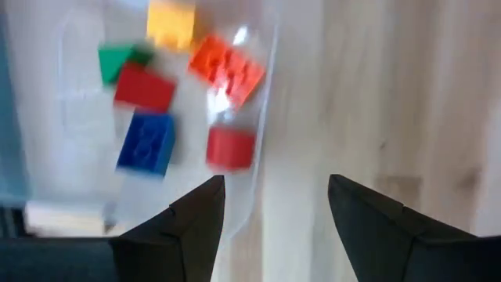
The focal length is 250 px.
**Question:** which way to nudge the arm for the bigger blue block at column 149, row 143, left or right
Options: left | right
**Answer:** left

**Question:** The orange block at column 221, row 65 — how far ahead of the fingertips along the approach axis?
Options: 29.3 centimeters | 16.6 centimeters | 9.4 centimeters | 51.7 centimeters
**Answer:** 9.4 centimeters

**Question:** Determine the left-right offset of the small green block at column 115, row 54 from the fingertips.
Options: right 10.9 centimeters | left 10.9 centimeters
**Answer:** left 10.9 centimeters

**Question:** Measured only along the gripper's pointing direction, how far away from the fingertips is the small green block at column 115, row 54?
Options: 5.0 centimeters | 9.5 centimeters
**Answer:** 9.5 centimeters

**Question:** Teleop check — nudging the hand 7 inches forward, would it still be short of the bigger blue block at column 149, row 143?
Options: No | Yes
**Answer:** No

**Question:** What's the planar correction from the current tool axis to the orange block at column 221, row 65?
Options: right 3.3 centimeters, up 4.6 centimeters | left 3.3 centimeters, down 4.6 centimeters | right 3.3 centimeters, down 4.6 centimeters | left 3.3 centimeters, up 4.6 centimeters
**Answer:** left 3.3 centimeters, up 4.6 centimeters

